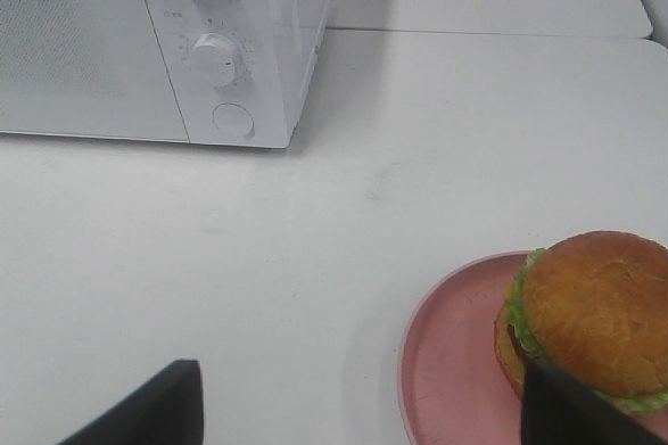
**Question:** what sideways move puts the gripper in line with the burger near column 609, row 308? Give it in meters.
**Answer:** right: 0.135

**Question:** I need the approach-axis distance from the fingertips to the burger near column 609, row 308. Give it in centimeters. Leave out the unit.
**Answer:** 17.2

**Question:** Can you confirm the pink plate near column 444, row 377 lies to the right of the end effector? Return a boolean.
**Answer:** true

